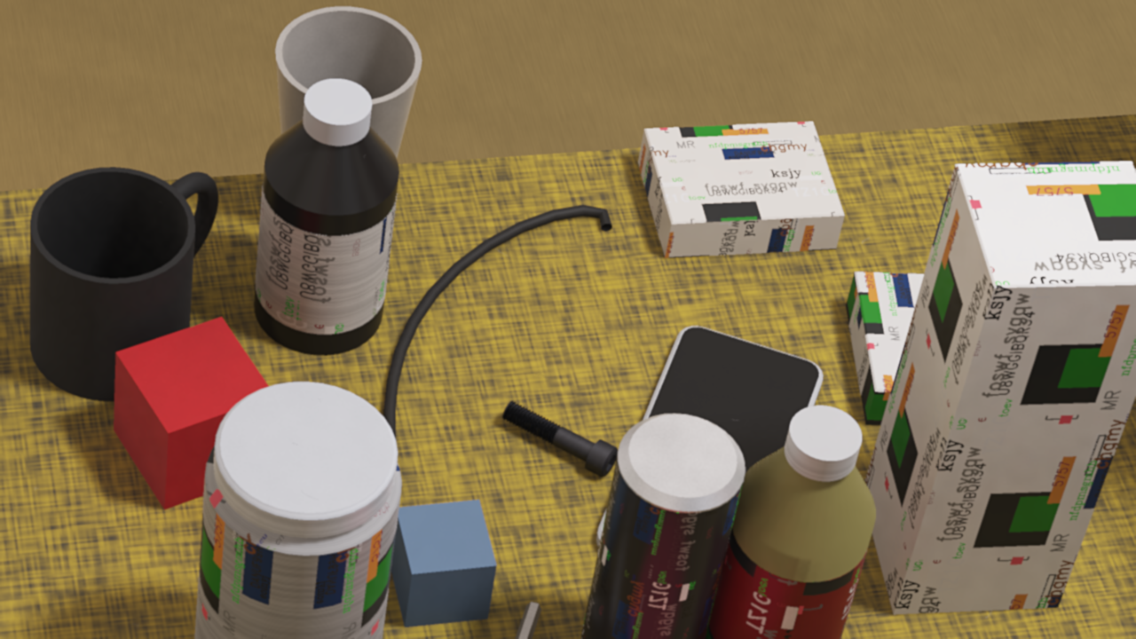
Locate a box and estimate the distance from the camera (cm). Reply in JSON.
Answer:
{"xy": [739, 189], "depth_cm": 163.6}

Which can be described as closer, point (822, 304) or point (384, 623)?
point (384, 623)

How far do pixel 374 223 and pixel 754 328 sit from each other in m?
0.210

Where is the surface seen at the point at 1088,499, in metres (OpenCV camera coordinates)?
(0.228, 0.079, 1.453)

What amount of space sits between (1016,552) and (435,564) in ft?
0.851

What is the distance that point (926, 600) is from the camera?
1.490 m

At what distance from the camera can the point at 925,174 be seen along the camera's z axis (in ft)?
5.568

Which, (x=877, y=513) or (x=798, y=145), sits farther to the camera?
(x=798, y=145)

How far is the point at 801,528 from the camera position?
137.1cm

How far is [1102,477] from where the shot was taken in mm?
1442

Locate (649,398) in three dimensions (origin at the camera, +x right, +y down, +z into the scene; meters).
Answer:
(0.038, 0.037, 1.568)

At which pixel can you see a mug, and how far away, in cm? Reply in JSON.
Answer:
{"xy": [111, 244], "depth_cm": 155.1}

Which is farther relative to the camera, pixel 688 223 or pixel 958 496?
pixel 688 223

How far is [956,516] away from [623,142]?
1204 mm

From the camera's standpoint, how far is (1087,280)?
1349 mm

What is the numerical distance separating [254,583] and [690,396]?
303 millimetres

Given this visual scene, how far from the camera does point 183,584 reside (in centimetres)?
145.9

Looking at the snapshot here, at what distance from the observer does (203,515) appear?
1344 mm

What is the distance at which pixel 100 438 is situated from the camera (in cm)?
151.0
